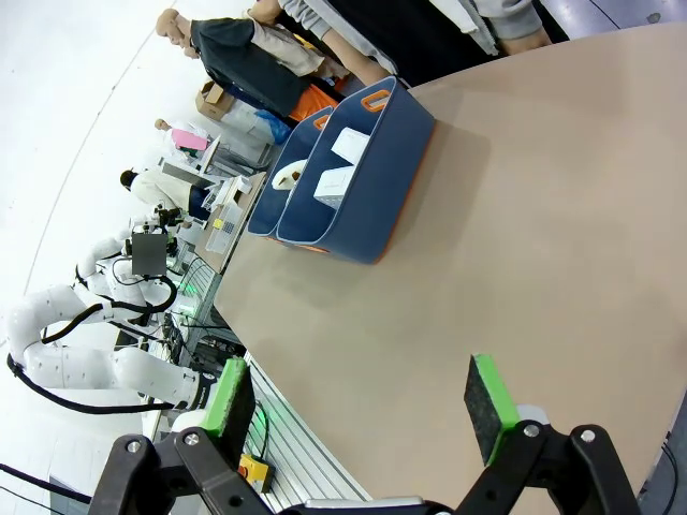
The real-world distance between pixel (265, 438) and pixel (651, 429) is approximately 0.872 meters.
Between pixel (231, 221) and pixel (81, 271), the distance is 0.910 meters.
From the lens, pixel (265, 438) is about 0.892 meters away.
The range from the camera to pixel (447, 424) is 0.345 meters.
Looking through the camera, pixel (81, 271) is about 1.772 meters away.
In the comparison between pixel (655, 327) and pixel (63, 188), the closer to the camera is pixel (655, 327).
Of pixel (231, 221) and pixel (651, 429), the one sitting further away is pixel (231, 221).
